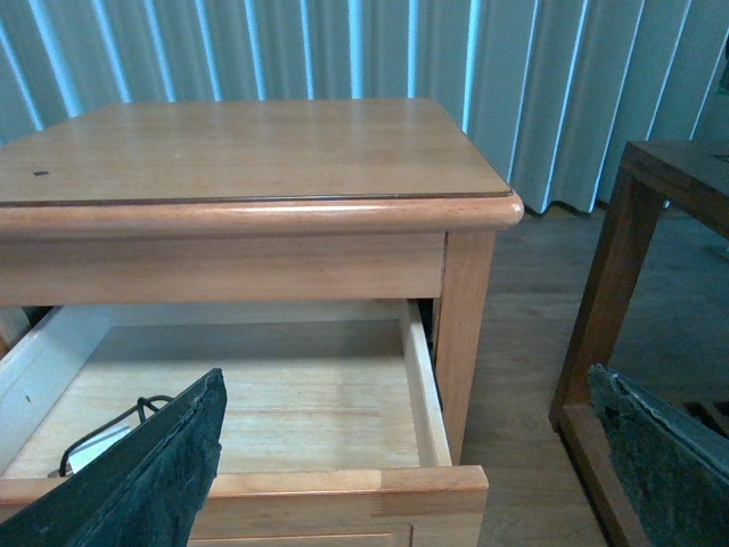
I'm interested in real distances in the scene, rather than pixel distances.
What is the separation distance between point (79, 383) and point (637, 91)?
1411 millimetres

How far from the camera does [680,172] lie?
440 millimetres

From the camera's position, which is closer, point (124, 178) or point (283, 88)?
point (124, 178)

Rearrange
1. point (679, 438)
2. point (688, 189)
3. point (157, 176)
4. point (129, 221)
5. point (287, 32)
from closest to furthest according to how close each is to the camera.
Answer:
point (679, 438), point (129, 221), point (157, 176), point (688, 189), point (287, 32)

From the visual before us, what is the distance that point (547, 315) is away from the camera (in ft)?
3.290

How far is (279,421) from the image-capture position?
40.6cm

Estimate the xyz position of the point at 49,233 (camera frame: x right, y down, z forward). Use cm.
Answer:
(-22.4, -3.3, 31.9)

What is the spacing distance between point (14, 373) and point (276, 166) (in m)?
0.277

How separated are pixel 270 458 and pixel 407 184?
24.9 centimetres

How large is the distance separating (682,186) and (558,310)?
615mm

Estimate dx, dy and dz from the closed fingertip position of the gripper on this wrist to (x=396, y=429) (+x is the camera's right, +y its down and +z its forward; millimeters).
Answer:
(20, 108, 295)

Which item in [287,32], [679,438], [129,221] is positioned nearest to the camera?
[679,438]

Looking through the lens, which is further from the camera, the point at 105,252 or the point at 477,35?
the point at 477,35

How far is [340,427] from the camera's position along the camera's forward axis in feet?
1.306

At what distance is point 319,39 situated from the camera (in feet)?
3.647

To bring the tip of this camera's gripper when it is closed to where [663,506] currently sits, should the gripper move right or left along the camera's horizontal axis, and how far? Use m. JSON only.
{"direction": "right", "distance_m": 0.045}

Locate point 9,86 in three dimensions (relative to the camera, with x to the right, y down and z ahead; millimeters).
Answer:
(-845, -459, 1068)

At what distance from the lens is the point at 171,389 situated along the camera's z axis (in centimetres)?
44.1

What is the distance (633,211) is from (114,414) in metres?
0.610

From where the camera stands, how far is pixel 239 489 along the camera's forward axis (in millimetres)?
231

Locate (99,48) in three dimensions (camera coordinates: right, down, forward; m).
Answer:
(-0.624, -0.542, 1.054)

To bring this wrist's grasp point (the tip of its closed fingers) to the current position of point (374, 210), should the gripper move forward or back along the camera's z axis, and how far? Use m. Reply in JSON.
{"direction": "forward", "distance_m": 0.223}

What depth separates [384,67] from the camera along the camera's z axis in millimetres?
1152

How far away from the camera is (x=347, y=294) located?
369 millimetres

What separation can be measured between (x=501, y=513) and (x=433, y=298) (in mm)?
418

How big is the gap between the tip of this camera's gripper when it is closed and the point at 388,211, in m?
0.235

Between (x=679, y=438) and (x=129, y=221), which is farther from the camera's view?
(x=129, y=221)
